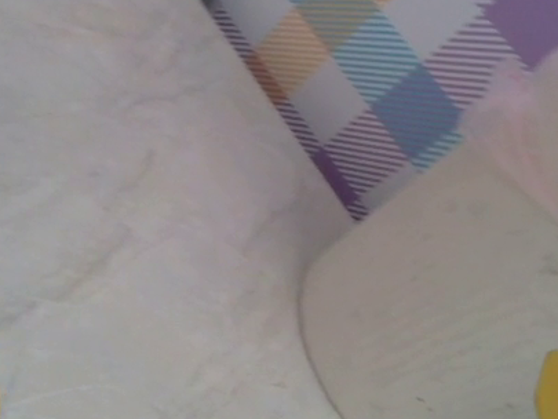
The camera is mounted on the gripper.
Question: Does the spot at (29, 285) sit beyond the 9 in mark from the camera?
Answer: Yes.

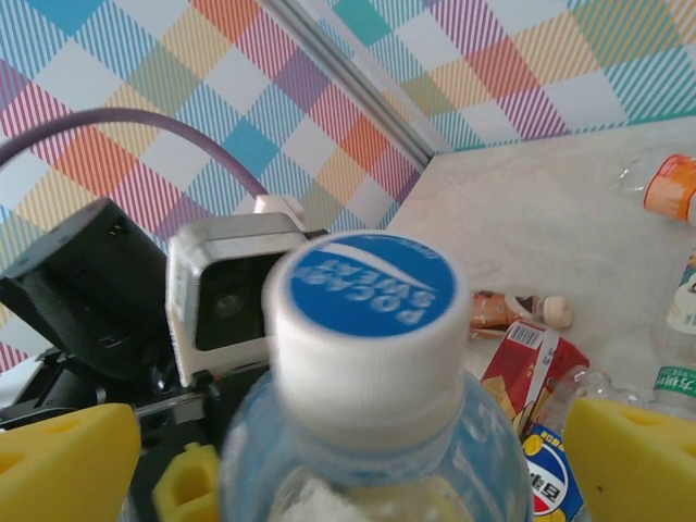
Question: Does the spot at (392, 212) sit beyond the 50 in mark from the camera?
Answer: No.

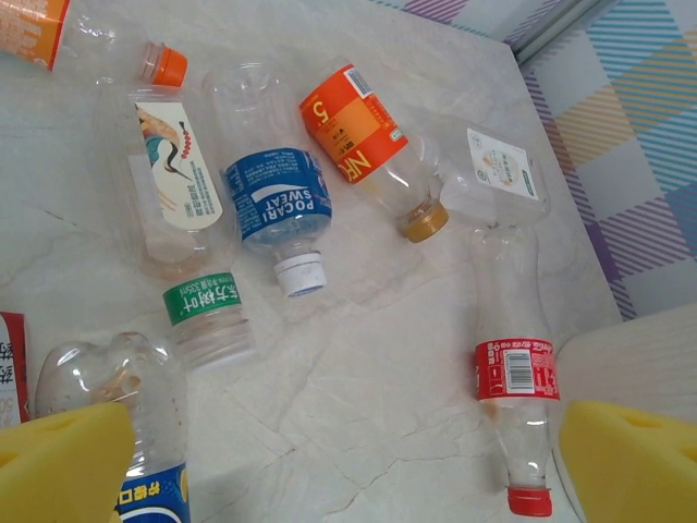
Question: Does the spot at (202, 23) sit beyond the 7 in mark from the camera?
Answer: Yes.

